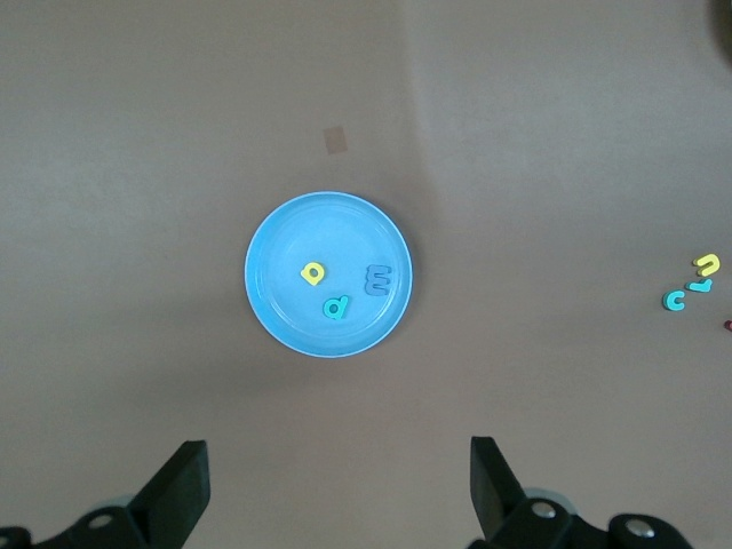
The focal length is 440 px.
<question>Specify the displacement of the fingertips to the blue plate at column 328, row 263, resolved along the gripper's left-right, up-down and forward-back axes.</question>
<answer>40 mm to the left, then 48 mm up, then 381 mm forward</answer>
